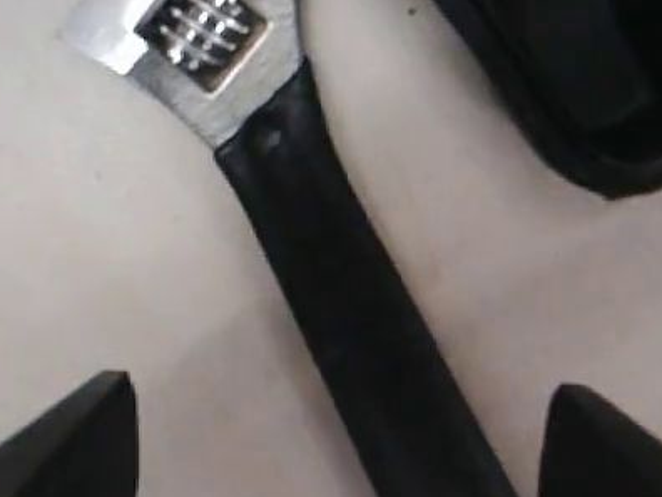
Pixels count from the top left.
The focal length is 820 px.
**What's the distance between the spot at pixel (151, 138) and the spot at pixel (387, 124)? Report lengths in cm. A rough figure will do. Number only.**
4

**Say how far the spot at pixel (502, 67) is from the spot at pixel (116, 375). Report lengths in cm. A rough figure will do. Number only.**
7

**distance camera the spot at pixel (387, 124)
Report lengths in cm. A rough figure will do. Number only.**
15

